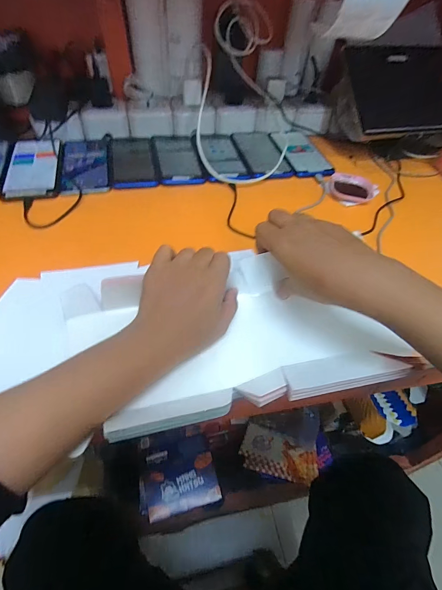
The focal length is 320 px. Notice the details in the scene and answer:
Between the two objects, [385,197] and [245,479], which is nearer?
[385,197]

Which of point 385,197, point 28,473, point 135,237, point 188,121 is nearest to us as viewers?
point 28,473

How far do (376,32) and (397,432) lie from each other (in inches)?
33.72

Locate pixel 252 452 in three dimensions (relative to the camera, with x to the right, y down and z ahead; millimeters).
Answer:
(84, 415, 853)

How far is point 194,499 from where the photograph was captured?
79.3 centimetres

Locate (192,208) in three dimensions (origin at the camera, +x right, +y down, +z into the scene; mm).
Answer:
(-43, -130, 486)

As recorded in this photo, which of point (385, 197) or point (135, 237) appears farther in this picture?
point (385, 197)

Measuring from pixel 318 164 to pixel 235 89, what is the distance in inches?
9.16

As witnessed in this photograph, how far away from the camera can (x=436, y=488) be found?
109.6cm

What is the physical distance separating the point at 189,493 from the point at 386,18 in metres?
0.972

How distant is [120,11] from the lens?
547mm

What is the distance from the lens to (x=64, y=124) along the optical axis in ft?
1.866

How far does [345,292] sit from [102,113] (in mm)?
568

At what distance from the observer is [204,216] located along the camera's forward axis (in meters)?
0.473

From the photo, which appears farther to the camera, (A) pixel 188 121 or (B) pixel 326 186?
(A) pixel 188 121

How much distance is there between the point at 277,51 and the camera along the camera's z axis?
0.672 metres

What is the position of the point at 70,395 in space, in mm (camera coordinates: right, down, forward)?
(-107, 72, 230)

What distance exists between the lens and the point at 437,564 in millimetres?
1042

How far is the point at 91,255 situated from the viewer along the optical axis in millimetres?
438

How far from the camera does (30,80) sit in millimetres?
611

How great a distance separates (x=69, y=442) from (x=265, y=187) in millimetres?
450

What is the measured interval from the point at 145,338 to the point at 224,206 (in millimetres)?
283

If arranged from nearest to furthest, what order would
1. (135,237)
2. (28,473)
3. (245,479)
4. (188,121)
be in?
(28,473), (135,237), (188,121), (245,479)
